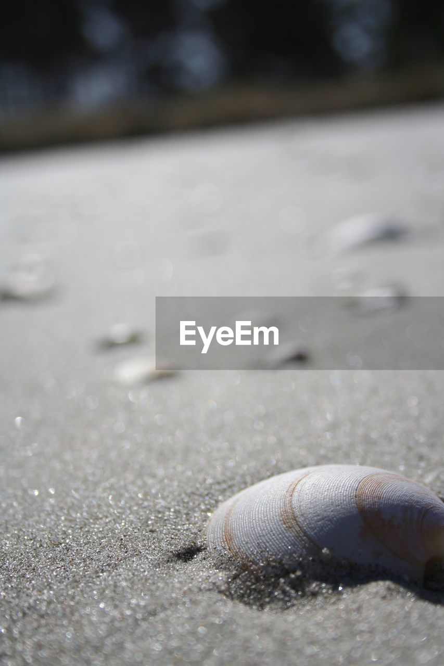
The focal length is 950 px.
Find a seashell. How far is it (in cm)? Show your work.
Pixel: (365, 231)
Endpoints: (328, 237), (405, 225)
Apparent size = sqrt((405 - 328)**2 + (237 - 225)**2) = 78 px
Real size ~ 5.5 cm
Distance from the camera = focal length * real size / apparent size = 950 * 5.5 / 78 = 67.0 cm
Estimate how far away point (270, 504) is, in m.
0.379
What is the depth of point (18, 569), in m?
0.378
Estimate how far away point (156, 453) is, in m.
0.441
